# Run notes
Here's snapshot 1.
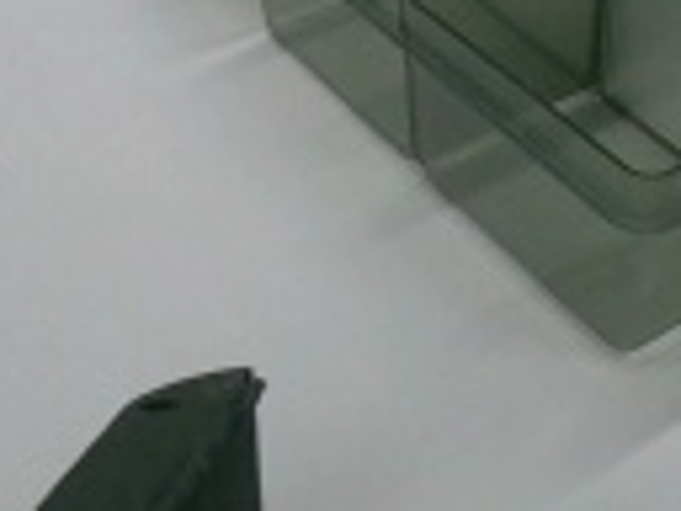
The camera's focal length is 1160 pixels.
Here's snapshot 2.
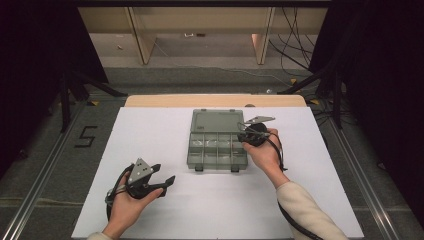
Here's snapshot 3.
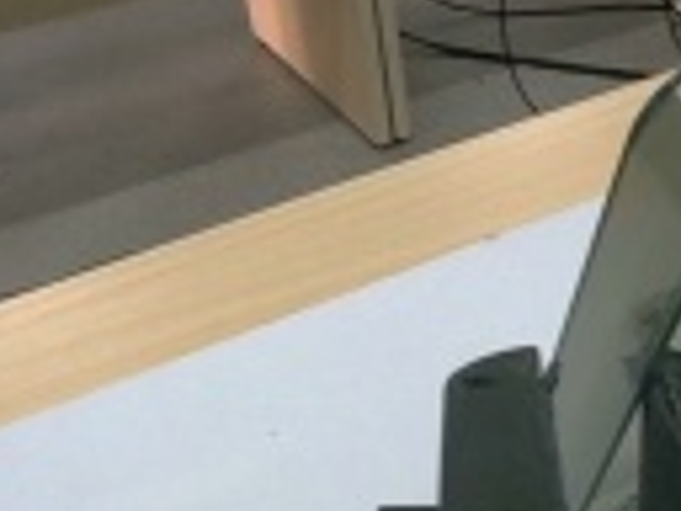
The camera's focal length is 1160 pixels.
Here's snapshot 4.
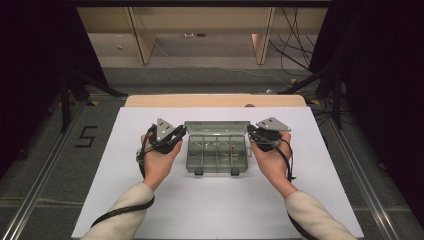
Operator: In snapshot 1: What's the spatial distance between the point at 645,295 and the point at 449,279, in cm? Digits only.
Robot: 4.3
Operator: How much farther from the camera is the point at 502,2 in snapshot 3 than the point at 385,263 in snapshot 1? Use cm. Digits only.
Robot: 205.6
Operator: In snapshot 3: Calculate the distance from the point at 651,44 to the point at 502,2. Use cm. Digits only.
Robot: 36.5
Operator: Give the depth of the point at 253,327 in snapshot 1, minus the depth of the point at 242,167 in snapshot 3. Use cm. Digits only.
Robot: -170.7
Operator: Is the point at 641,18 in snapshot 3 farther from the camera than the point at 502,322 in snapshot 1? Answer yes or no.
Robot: Yes.
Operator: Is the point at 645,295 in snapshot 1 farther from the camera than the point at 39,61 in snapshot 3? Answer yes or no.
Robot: No.
